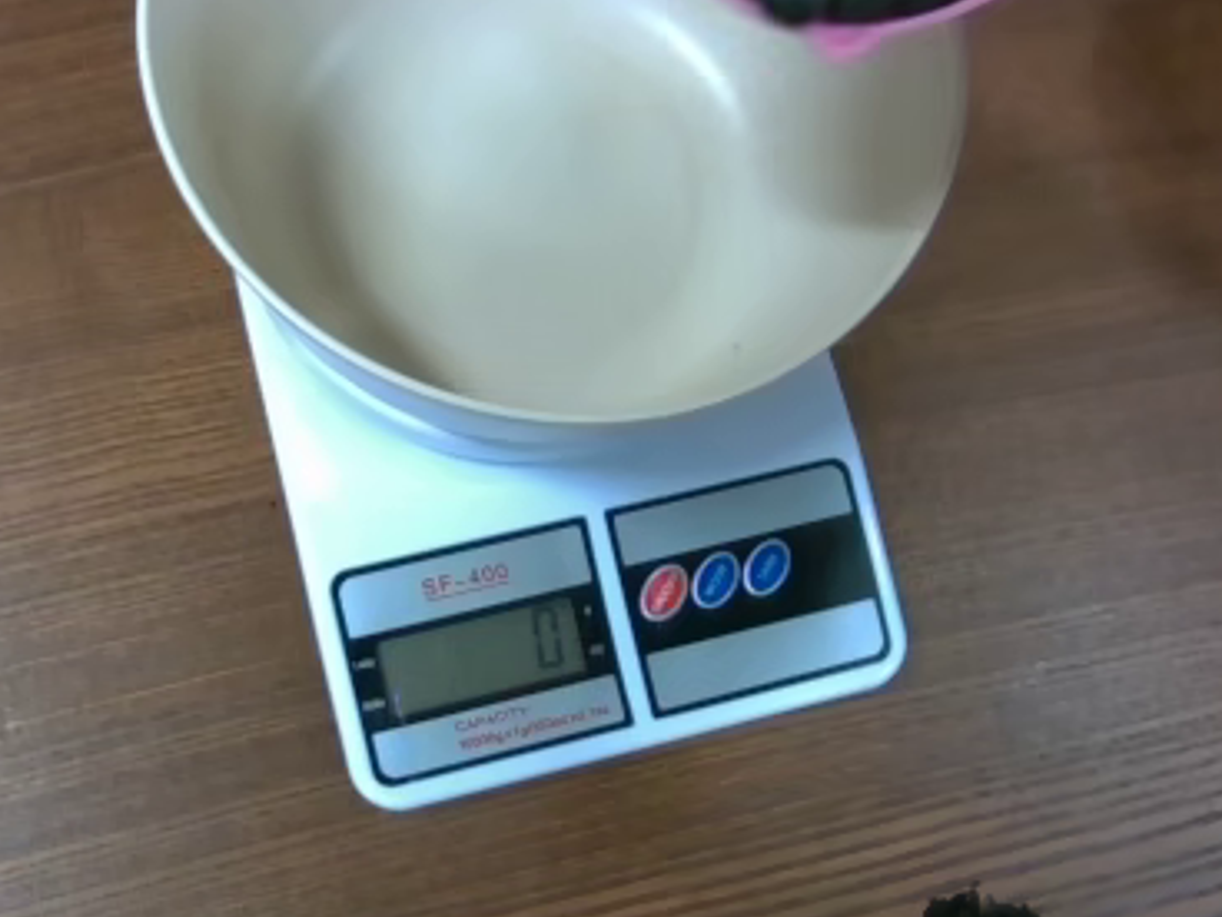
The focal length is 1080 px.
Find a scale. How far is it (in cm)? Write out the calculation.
Position in the image: (592, 606)
Opposite edges: (300, 556), (849, 424)
Size in the image = √((849 - 300)² + (556 - 424)²) = 565 px
Real size ≈ 15.0 cm
Distance = focal length · real size / size in the image = 1080 · 15.0 / 565 = 28.7 cm
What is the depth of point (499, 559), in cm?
27.7
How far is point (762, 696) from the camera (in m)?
0.282
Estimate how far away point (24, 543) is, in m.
0.290
